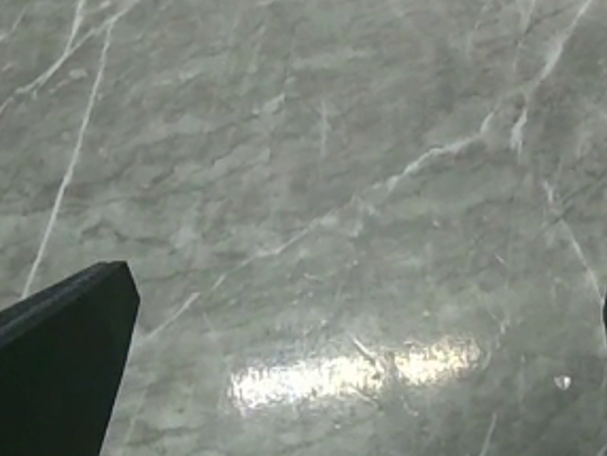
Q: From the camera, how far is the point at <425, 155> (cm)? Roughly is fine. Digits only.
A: 40
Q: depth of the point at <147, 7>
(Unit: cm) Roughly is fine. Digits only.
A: 44
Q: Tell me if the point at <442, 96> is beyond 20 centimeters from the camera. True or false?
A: True
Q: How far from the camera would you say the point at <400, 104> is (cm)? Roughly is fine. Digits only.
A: 41
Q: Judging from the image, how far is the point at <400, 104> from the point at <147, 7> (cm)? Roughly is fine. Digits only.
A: 15
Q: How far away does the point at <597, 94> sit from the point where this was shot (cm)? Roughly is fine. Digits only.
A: 39
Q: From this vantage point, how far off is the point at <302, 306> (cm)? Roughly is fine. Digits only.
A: 40
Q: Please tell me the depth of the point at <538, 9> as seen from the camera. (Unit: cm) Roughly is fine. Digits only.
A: 40
